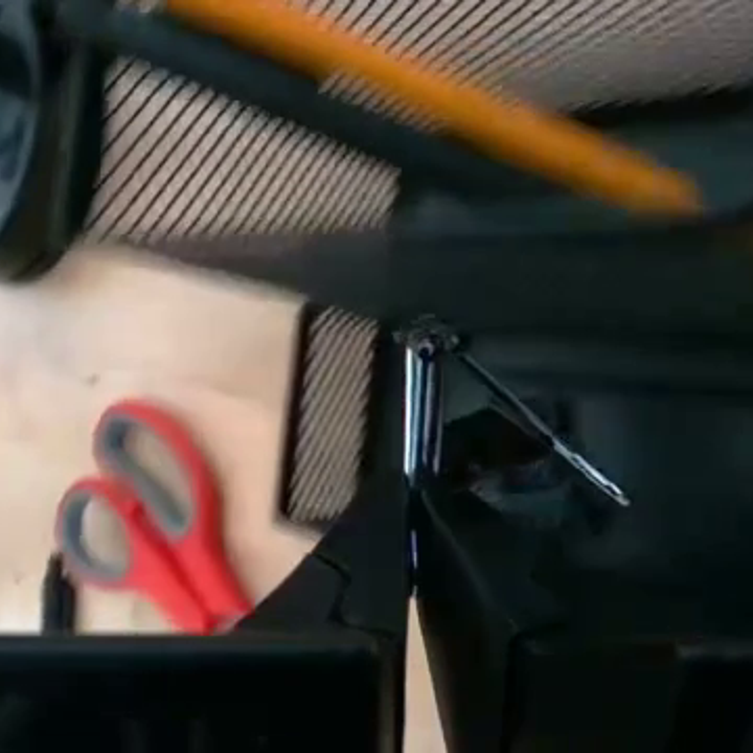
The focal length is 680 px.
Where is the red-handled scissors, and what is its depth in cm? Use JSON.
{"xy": [170, 565], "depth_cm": 22.3}
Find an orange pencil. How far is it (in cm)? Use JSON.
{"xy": [536, 139], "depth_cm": 11.1}
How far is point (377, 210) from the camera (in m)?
0.194
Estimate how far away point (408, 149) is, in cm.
11.2
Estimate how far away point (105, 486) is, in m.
0.242
